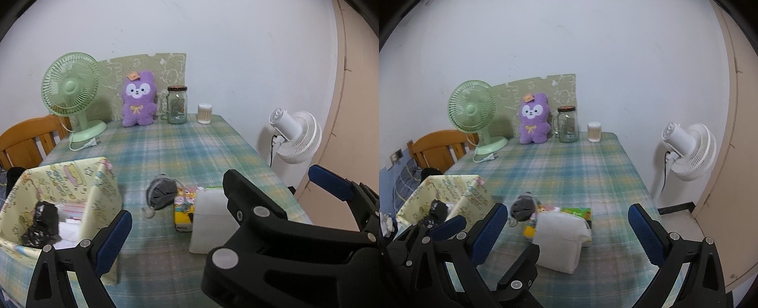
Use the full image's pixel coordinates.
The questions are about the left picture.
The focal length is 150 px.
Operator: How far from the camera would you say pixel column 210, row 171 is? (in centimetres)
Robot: Maybe 33.8 centimetres.
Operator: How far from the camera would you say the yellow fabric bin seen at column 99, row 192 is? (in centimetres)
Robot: Maybe 15.2 centimetres.
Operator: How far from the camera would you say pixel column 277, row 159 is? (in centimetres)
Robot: Maybe 96.5 centimetres.
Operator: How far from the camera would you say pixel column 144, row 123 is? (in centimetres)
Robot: Maybe 55.6 centimetres.
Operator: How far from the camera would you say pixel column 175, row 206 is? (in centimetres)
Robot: Maybe 22.3 centimetres.
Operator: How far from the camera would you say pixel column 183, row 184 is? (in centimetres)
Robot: Maybe 29.9 centimetres.
